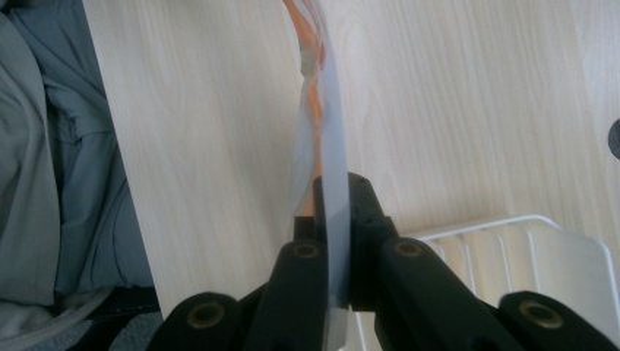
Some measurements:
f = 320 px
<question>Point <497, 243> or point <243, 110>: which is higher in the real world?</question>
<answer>point <497, 243></answer>
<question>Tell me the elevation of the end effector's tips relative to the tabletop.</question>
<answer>about 214 millimeters</answer>
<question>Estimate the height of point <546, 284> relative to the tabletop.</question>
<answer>about 56 millimeters</answer>
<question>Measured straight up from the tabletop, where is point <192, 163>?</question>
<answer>about 0 millimeters</answer>
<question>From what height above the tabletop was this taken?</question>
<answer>about 326 millimeters</answer>
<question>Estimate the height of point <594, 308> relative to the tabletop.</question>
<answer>about 80 millimeters</answer>
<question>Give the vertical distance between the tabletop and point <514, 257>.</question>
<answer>about 61 millimeters</answer>
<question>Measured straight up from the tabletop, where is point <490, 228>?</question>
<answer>about 55 millimeters</answer>
